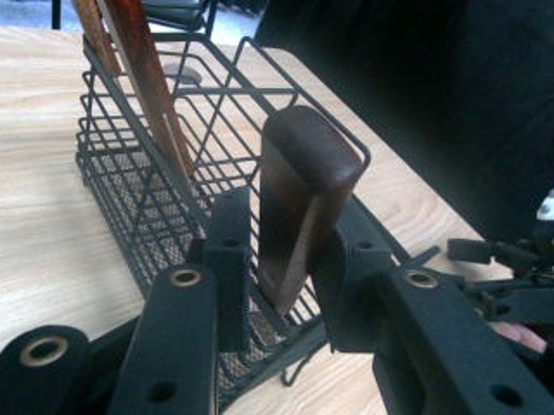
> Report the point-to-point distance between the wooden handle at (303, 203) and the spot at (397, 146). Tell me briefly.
Roughly 1.40 meters.
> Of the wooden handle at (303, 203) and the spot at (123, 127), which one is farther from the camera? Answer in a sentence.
The spot at (123, 127) is more distant.
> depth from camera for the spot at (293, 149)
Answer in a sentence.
The depth is 0.07 meters.
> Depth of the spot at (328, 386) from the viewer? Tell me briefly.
About 0.26 meters from the camera.
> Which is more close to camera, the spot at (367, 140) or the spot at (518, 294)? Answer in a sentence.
The spot at (518, 294) is in front.
